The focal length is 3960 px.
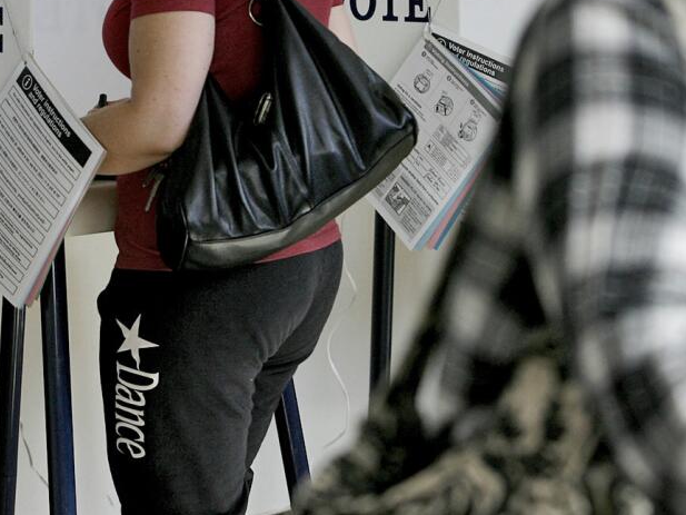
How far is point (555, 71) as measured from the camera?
89.2 inches

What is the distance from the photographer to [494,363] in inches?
93.2

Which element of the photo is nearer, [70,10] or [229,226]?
[229,226]

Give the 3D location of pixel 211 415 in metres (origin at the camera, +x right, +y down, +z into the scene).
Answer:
(-0.17, 0.21, 5.27)

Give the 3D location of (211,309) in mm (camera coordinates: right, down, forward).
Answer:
(-176, 70, 5325)

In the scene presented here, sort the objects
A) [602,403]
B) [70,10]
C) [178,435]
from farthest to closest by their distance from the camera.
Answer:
[70,10]
[178,435]
[602,403]

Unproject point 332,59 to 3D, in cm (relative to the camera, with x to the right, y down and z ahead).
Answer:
(-1, -27, 534)

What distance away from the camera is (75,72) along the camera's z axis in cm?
639

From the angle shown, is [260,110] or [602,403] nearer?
[602,403]

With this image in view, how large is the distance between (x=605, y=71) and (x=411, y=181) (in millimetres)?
4501

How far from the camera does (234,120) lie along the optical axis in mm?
5382

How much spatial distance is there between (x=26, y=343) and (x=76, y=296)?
0.15 metres

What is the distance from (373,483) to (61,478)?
10.8ft

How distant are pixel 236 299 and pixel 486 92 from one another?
129cm

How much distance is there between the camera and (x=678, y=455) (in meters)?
2.11

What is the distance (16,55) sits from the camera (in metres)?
5.83

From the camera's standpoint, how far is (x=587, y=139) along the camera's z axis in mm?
2212

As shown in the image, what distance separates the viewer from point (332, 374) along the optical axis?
343 inches

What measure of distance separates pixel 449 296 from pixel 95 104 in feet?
13.7

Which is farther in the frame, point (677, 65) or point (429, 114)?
point (429, 114)

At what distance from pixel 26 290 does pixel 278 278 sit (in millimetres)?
375

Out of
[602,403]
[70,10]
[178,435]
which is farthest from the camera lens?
[70,10]

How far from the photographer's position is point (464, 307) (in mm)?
2384
